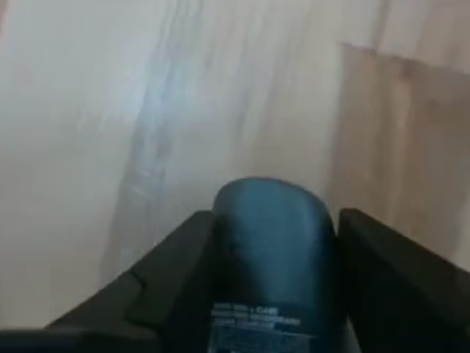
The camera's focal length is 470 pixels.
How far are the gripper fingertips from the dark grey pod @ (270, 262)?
2.0 cm
